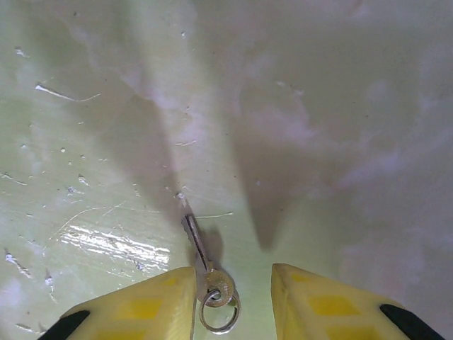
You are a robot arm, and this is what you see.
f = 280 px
Input: How distant is the key near (211, 279) from the gripper fingertips, in centimeters?
Output: 1.1
